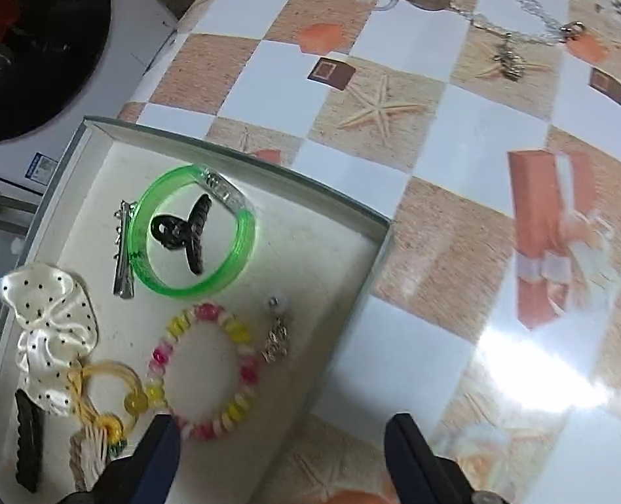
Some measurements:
Distance of the spot at (158, 200) from the lens, in centimetres?
Answer: 22.9 cm.
distance from camera to the spot at (277, 414), in centimetres?
Answer: 18.9 cm.
What is the true 3D distance from the spot at (549, 158) to the spot at (610, 301), in centimetres?
Answer: 8.1 cm.
